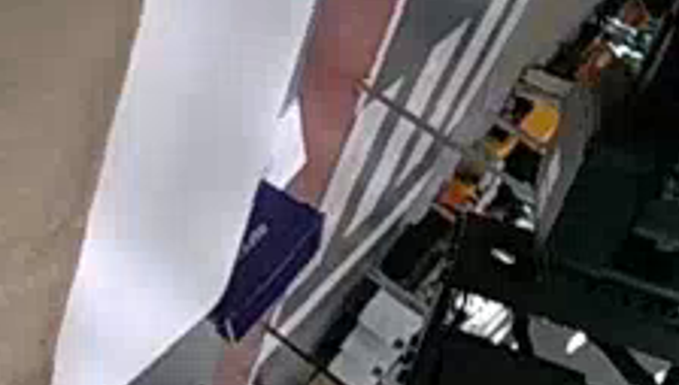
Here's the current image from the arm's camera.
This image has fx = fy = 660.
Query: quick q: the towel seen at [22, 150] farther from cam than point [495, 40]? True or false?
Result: False.
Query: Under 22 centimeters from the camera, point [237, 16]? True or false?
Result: False.
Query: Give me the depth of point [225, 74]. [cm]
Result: 55.1
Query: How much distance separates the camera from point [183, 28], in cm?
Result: 46.0
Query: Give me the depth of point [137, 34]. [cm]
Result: 41.8
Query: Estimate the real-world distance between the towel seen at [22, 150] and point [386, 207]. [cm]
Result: 658.4
